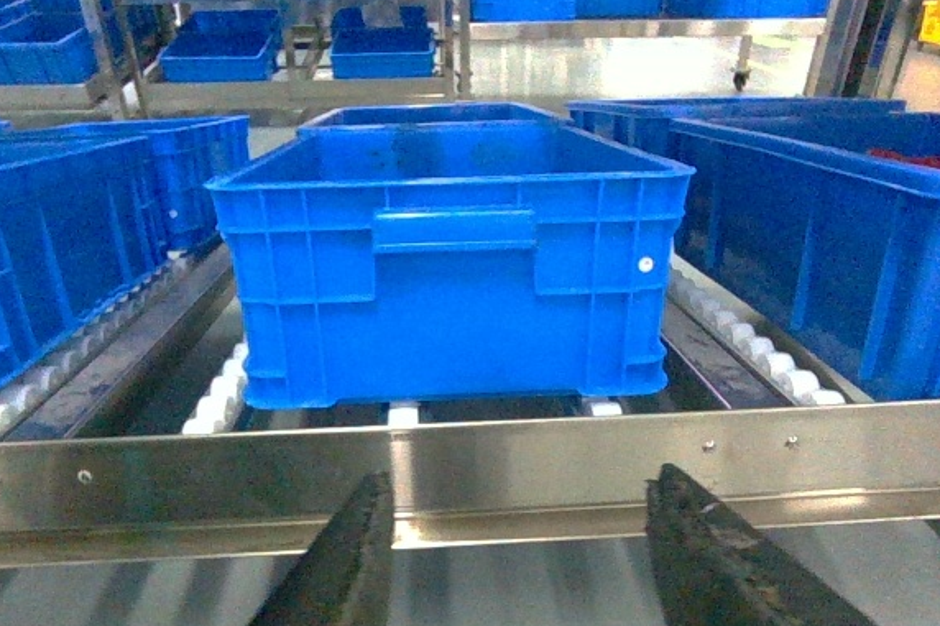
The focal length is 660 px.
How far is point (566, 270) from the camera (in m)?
0.44
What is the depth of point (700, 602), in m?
0.07
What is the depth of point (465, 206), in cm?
41.8
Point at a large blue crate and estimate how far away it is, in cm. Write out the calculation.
Pixel: (487, 258)
Opposite edges: (235, 271), (669, 254)
Apparent size = sqrt((669 - 235)**2 + (271 - 254)**2) = 434 px
Real size ~ 29.0 cm
Distance from the camera = focal length * real size / apparent size = 660 * 29.0 / 434 = 44.1 cm
